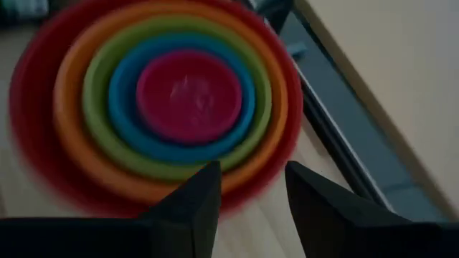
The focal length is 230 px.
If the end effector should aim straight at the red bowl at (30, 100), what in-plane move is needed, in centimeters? 18.1 centimetres to the left, 1.0 centimetres up
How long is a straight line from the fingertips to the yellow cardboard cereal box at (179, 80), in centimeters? not in the image
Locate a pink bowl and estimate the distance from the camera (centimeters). (188, 97), 26.7 centimetres
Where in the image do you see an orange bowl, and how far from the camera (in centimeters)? (68, 100), 21.0 centimetres
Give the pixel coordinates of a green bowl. (95, 93)
